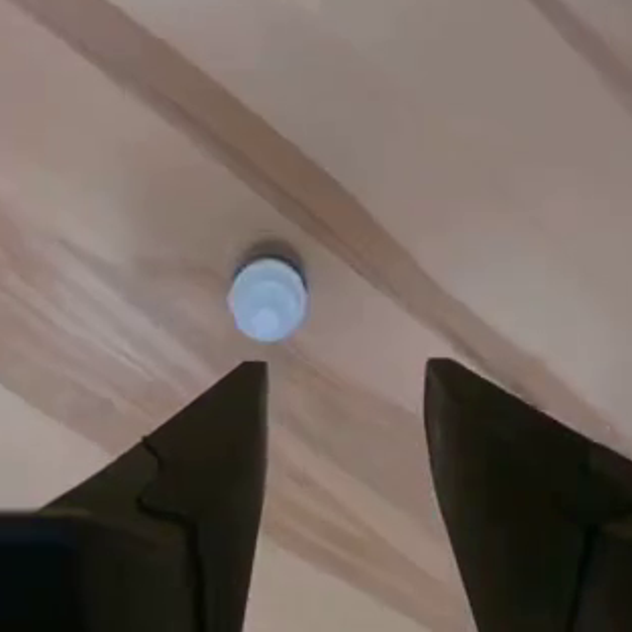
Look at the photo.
Q: Measure how far the worktop at (610, 174) and the white-capped food coloring bottle at (269, 299) are from each other.
A: I'd say 4.0 inches.
Q: Could you tell me the width of the white-capped food coloring bottle?
A: I'd put it at 0.7 inches.
Q: Looking at this photo, what's the depth of the worktop?
A: 7.0 inches.
Q: From this vantage point, how far off is the white-capped food coloring bottle?
A: Maybe 5.9 inches.
